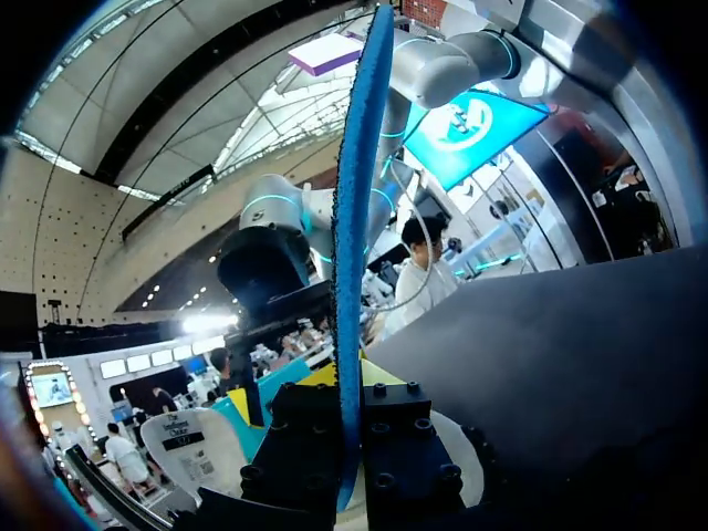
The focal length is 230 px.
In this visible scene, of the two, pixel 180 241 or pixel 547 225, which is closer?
pixel 547 225

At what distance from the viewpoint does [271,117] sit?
473.3 cm

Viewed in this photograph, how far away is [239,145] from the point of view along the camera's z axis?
16.451ft

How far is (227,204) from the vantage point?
551.5 centimetres

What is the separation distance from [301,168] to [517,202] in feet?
16.813

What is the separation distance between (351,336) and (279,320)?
16.9 centimetres

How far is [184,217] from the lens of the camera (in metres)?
5.150

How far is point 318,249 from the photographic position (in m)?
0.381

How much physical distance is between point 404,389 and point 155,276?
24.895 ft

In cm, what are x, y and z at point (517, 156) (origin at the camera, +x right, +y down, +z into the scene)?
(123.3, -85.4, 126.7)

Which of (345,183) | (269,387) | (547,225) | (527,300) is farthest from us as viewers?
(547,225)

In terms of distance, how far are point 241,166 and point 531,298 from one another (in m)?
6.788

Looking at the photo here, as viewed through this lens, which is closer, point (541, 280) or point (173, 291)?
point (541, 280)

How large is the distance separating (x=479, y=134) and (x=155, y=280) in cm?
776.0

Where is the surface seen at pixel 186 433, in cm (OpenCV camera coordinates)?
(-12.0, 11.8, 10.6)

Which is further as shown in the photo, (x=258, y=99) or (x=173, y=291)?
(x=173, y=291)

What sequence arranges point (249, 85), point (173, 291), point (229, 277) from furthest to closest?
1. point (173, 291)
2. point (249, 85)
3. point (229, 277)

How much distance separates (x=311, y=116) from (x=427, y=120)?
17.295 ft

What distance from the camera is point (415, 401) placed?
7.1cm

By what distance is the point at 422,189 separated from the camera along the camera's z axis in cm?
560.0

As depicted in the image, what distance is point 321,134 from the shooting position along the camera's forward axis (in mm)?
5547

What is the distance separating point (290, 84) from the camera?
3.998 meters

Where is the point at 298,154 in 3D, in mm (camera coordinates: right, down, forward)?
(-1437, -3132, 5617)
